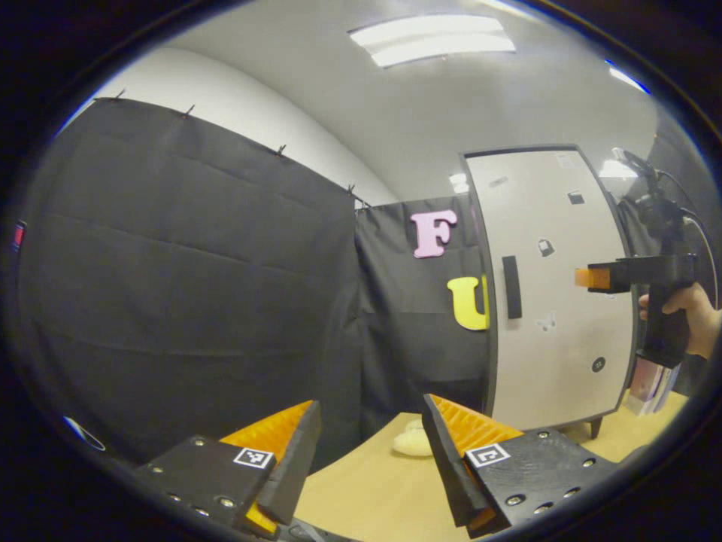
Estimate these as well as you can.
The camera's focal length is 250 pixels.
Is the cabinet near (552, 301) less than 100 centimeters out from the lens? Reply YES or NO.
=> YES
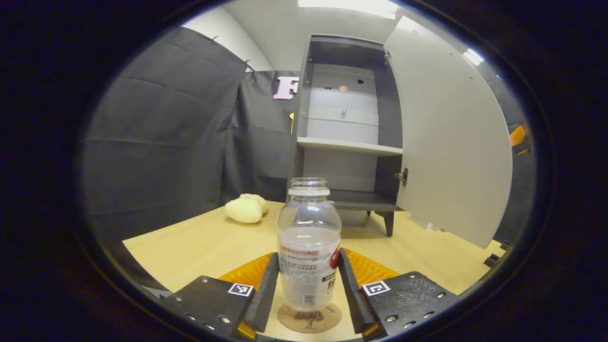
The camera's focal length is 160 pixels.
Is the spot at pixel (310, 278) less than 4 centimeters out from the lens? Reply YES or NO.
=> NO
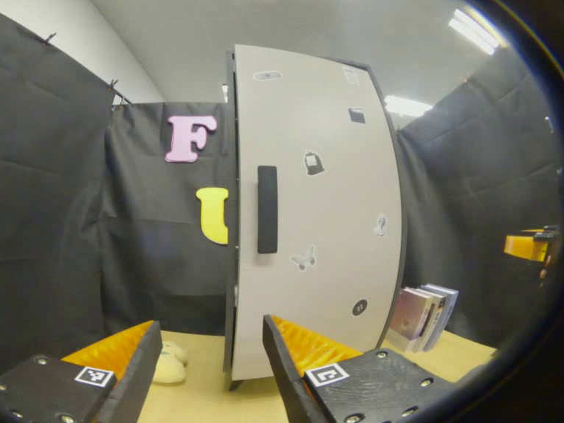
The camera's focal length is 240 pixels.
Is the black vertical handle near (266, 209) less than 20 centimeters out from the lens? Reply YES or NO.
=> NO
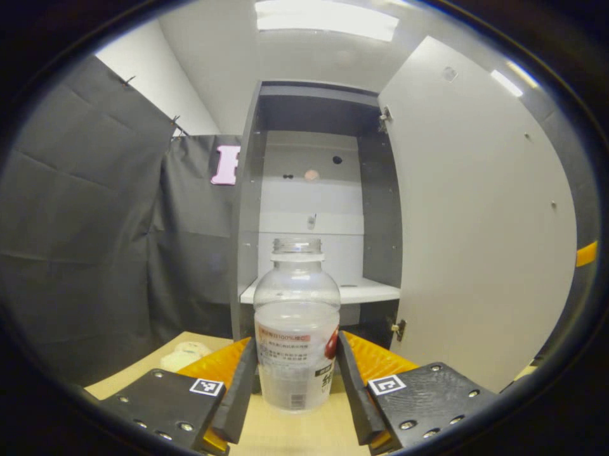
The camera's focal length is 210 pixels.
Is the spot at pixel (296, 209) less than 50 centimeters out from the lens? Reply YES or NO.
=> YES
